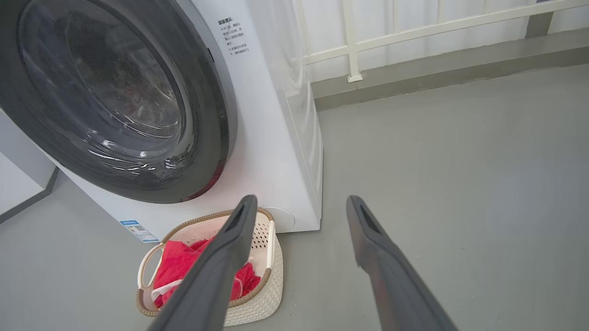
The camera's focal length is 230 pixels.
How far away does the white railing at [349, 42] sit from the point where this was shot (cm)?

108.5

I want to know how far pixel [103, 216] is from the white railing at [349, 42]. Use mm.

1418

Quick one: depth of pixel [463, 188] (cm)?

58.7

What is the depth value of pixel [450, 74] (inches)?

40.1

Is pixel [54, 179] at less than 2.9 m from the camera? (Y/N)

Y

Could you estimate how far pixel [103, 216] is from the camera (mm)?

1022

